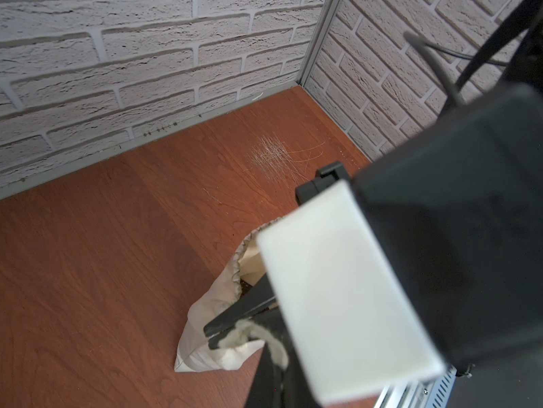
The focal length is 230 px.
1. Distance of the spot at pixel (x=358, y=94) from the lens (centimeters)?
72.9 cm.
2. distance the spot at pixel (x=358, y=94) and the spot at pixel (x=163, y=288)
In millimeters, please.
736 mm.
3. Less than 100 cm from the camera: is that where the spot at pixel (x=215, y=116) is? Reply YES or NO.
YES.
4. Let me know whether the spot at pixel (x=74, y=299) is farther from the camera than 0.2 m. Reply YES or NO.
YES.
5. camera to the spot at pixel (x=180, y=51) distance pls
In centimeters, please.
48.0 cm.
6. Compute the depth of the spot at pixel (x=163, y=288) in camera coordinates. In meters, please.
0.423 m.
